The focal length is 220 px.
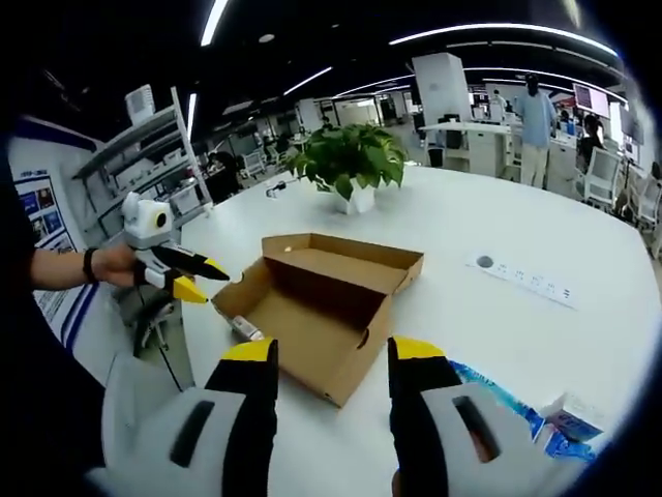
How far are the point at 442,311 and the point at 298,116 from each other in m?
6.424

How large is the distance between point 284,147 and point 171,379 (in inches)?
223.13

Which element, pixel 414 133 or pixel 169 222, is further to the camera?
pixel 414 133

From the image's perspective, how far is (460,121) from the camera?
3.441m

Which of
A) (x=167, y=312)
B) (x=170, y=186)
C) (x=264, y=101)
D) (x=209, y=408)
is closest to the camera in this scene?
(x=209, y=408)

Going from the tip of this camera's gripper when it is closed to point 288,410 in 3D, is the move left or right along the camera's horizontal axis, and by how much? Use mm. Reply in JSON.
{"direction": "left", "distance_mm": 75}

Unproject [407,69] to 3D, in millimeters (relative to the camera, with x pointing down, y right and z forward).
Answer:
(-4353, 1867, 3899)

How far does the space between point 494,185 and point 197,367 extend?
1.103 meters

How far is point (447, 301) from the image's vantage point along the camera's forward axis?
342mm

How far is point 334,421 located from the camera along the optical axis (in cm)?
22.1

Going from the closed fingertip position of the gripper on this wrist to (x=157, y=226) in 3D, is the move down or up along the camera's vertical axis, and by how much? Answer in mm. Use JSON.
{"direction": "up", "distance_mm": 82}

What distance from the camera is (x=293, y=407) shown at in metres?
0.249

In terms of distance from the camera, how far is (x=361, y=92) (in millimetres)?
4992

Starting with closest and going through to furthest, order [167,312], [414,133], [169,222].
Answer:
[169,222] < [167,312] < [414,133]

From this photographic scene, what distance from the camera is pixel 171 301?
1.903 m

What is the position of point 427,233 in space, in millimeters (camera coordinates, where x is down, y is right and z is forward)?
(-30, 249, 531)

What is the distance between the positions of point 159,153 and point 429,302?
4438 millimetres

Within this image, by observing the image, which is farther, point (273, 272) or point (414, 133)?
point (414, 133)

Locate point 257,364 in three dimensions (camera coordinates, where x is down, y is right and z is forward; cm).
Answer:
(5.0, -3.1, 7.8)

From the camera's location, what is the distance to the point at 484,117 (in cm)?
333.5

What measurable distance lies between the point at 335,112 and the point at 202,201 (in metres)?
4.920

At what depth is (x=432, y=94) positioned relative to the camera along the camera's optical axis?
3.555m

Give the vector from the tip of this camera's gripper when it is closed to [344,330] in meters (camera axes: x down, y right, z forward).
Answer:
(0.090, 0.011, 0.223)

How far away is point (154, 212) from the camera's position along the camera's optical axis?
0.230 meters

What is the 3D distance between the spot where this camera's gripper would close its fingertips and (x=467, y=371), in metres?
0.198

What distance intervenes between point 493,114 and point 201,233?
17.360 feet

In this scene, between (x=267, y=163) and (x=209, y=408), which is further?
(x=267, y=163)
